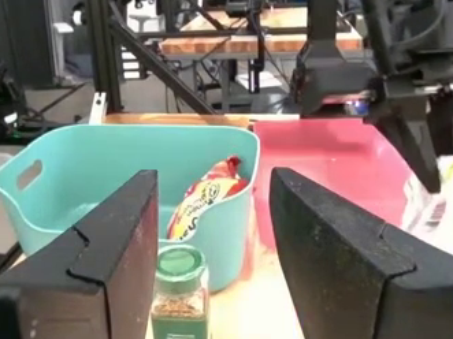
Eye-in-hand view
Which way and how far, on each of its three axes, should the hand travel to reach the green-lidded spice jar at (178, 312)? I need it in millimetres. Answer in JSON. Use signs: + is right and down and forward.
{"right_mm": -12, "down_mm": 191, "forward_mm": 158}
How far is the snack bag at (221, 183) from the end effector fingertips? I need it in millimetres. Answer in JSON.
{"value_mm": 360}
